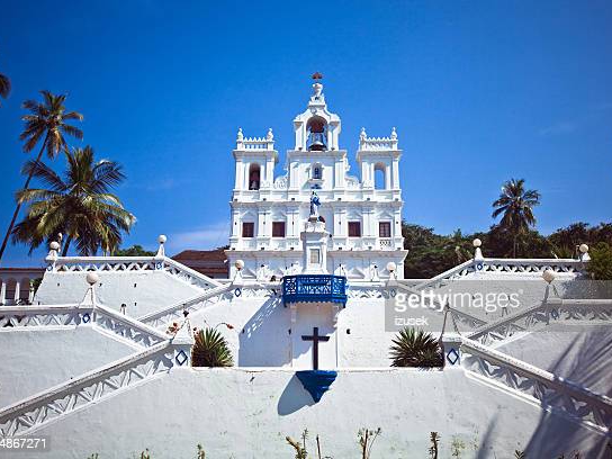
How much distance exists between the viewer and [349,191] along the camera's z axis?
36590 mm

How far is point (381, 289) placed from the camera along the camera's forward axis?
20.3 m

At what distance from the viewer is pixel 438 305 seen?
19.8m

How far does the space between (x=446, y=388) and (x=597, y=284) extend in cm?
1254

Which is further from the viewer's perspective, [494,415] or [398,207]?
[398,207]

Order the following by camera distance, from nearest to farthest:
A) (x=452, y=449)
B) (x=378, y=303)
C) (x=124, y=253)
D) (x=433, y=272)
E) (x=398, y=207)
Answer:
(x=452, y=449) < (x=378, y=303) < (x=398, y=207) < (x=433, y=272) < (x=124, y=253)

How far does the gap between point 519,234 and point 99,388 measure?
37.1 meters

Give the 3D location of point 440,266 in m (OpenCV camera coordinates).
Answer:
(11.53, 3.13, 44.78)

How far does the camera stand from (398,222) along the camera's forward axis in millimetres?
35723

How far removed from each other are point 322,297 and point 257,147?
21.0m

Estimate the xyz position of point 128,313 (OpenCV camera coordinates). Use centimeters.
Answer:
(-794, 376, 2379)

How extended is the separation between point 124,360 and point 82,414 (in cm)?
140

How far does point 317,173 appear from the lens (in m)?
37.5

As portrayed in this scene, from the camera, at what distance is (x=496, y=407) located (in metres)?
11.6

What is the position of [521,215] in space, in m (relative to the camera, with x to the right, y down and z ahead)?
(17.69, -1.16, 42.71)

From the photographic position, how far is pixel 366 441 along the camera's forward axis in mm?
10465

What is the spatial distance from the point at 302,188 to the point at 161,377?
25.6 m

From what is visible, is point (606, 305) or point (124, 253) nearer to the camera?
point (606, 305)

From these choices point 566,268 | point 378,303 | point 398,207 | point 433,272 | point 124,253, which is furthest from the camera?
point 124,253

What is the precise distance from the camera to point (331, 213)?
36154 millimetres

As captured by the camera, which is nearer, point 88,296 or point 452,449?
point 452,449

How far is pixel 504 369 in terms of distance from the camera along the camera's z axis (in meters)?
11.9

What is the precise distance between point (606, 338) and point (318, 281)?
9275mm
